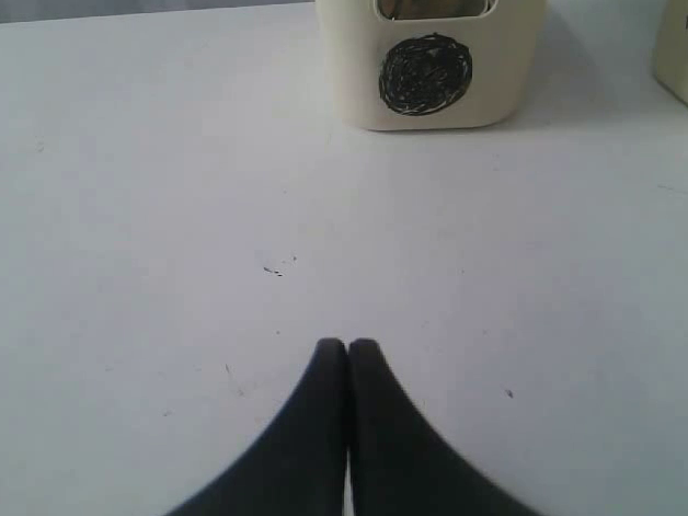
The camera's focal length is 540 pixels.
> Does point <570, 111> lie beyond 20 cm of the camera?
yes
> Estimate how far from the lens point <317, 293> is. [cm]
~29.0 cm
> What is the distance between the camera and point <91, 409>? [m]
~0.245 m
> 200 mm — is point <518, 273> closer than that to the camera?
no
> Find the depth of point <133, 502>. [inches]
~8.4 in
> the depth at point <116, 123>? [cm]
~43.2 cm
